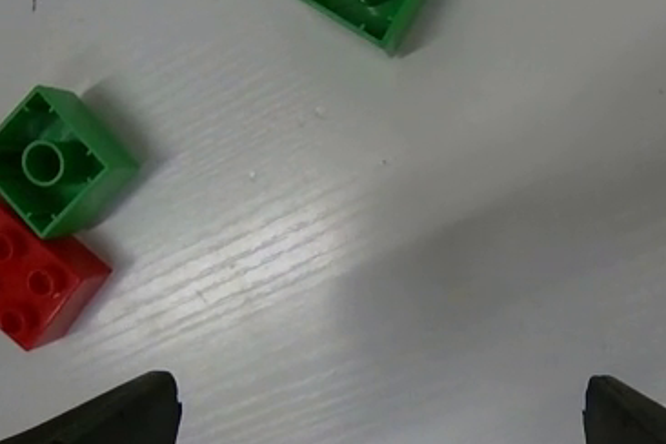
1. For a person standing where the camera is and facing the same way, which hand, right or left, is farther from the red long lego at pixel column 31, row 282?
right
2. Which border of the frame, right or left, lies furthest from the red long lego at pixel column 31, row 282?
right
